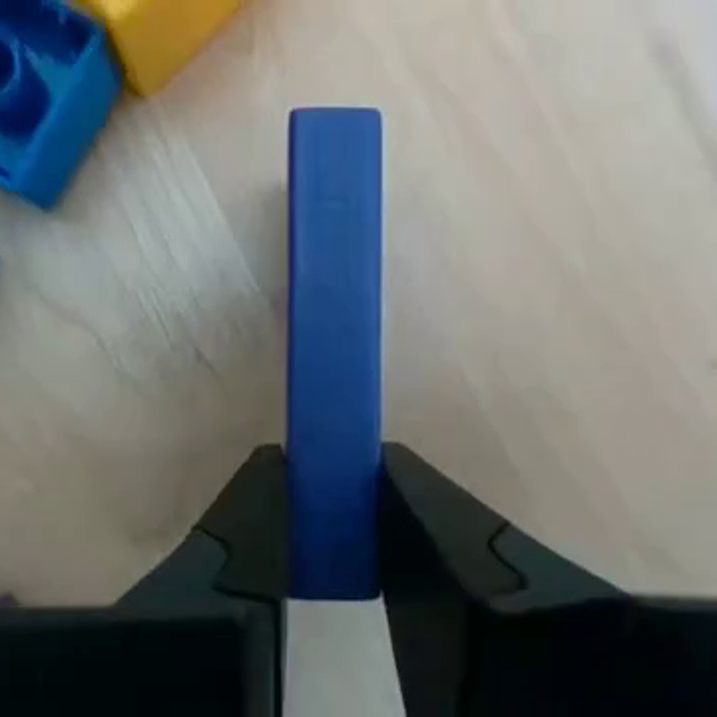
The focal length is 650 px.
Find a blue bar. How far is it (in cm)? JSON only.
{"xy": [333, 158], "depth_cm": 9.5}
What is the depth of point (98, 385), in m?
0.129
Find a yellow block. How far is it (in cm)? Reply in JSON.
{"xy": [148, 30], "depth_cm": 10.7}
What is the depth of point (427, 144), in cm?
12.9
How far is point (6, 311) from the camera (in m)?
0.128
